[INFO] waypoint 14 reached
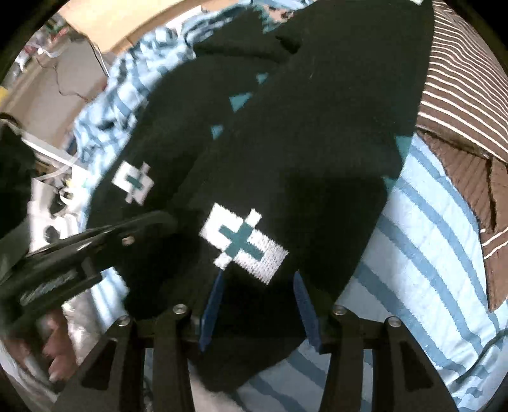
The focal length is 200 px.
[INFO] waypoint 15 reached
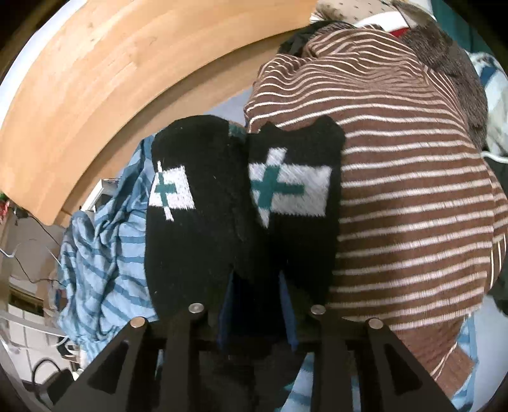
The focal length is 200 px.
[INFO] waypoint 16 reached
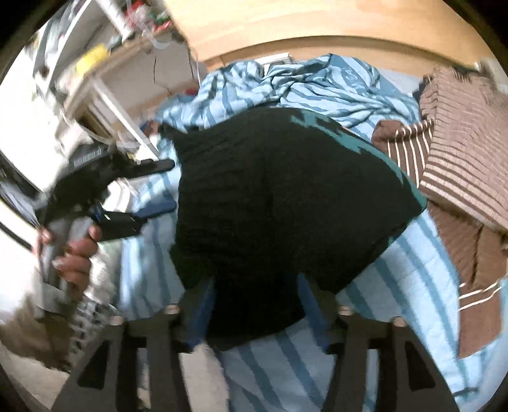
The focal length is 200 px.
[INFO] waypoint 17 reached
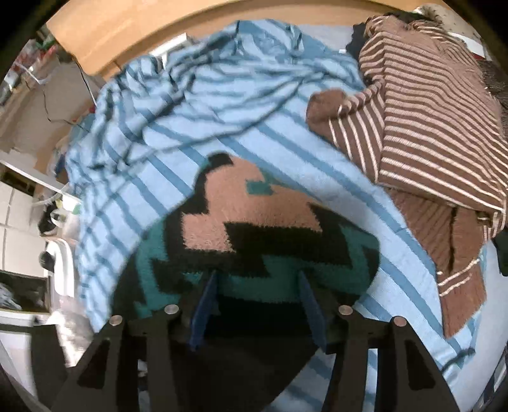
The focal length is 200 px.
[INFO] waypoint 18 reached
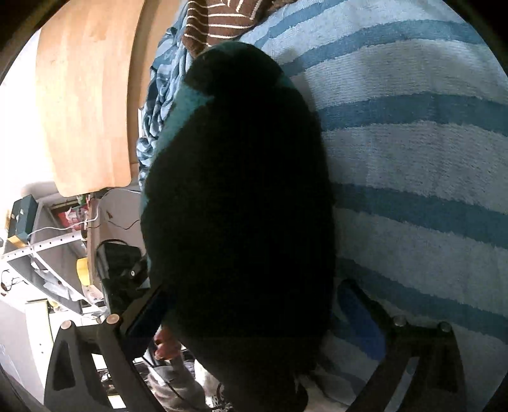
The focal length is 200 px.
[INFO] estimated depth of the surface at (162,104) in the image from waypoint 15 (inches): 14.7
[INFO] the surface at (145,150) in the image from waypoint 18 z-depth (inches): 16.9
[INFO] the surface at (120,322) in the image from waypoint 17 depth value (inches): 2.4
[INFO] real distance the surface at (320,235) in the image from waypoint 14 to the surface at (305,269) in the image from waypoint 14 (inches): 1.1
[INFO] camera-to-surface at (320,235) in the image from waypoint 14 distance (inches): 5.5
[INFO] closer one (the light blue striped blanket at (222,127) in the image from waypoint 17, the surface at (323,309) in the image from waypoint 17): surface at (323,309) in the image from waypoint 17
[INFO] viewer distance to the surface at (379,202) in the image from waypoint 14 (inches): 5.3
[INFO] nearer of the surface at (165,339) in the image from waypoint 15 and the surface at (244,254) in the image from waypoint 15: surface at (165,339) in the image from waypoint 15
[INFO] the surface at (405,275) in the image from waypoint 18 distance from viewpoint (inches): 2.8
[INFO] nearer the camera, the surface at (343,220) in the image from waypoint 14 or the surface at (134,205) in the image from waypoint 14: surface at (343,220) in the image from waypoint 14
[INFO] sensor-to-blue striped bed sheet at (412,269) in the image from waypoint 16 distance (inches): 6.3
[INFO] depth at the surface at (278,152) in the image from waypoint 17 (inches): 8.5
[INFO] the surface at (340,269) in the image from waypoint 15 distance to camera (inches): 4.3
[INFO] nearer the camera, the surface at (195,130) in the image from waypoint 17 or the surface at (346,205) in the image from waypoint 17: surface at (346,205) in the image from waypoint 17
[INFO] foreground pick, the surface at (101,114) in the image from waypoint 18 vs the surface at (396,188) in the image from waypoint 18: surface at (396,188) in the image from waypoint 18
